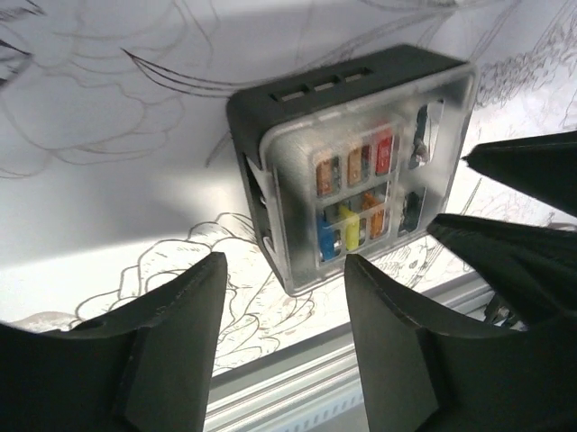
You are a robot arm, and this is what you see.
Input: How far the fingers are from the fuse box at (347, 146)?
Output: 2.2 inches
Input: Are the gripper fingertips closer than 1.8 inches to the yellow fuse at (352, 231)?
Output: yes
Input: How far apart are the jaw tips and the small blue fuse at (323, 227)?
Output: 1.0 inches
